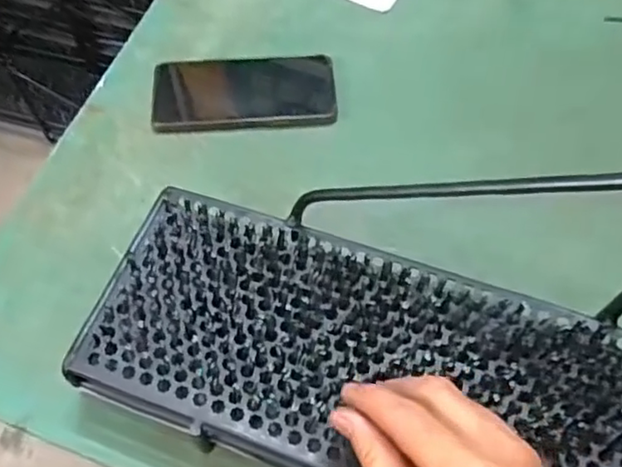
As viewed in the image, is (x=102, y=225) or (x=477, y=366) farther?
(x=102, y=225)

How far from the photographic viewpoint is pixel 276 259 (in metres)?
0.405

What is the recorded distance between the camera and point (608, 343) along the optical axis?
37.9 centimetres

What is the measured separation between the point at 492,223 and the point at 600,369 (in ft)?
0.542

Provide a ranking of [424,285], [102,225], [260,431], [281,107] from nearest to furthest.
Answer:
[260,431]
[424,285]
[102,225]
[281,107]

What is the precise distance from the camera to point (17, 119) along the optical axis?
1254 mm

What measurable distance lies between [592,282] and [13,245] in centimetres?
43.8

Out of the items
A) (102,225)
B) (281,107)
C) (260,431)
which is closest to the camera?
(260,431)

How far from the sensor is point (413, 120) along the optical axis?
21.48 inches

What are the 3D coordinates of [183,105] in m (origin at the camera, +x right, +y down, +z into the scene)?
(-0.115, -0.115, 0.553)

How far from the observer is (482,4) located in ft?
2.009

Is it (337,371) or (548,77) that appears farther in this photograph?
(548,77)

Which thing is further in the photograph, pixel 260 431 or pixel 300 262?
pixel 300 262

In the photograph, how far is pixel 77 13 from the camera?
1189mm

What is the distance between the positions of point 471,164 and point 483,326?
18.7 centimetres

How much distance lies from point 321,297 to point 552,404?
0.146 m

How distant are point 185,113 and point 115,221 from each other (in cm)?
12.0

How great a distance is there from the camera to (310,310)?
0.390m

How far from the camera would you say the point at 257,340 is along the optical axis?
37.9 centimetres

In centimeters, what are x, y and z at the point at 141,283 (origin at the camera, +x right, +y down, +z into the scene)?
(-10.8, 3.2, 39.2)

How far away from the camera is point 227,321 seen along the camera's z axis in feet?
1.259

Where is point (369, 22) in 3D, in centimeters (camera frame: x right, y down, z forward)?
(5.7, -20.6, 61.2)

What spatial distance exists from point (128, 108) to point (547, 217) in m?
0.372
